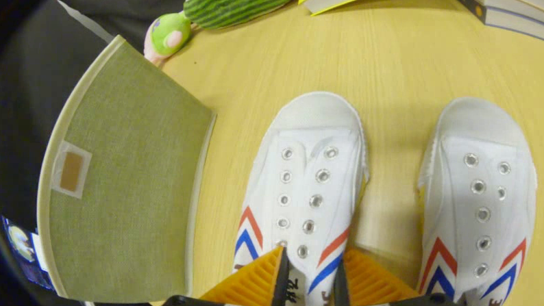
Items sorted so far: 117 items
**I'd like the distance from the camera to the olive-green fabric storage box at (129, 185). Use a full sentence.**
The scene depth at the olive-green fabric storage box at (129, 185) is 0.173 m.

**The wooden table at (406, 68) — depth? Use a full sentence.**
The z-distance from the camera to the wooden table at (406, 68) is 0.173 m.

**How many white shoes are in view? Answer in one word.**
Two

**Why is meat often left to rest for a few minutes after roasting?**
Resting helps the meat keep its juices when it is cut.

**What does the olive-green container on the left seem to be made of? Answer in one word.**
Fabric

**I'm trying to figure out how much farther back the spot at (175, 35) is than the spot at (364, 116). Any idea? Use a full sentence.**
In this image, the spot at (175, 35) is behind the spot at (364, 116) by roughly 0.257 m.

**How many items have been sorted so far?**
So far, 117 items have been sorted.

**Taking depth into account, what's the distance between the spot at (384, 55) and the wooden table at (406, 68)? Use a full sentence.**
The distance of the spot at (384, 55) from the wooden table at (406, 68) is about 0.034 m.

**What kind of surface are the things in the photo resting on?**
They are resting on a light, wood-coloured surface.

